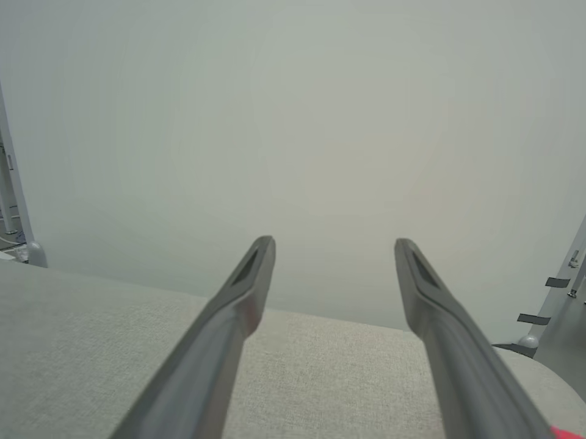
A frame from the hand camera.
The distance from the camera to the spot at (354, 32) is 0.466 m.
From the viewpoint of this photo, the spot at (557, 156) is 0.456 m away.
The 3D distance between the spot at (354, 32) and the spot at (122, 117) comes to 0.463 m.
Looking through the camera, the spot at (122, 117) is about 0.611 m away.
The nearer to the camera, of the spot at (141, 157) and the spot at (295, 78), is the spot at (295, 78).
Of the two, the spot at (43, 345) and the spot at (182, 356), the farther is the spot at (43, 345).
As the crow flies, the spot at (182, 356) to the spot at (141, 157) is 0.649 m.
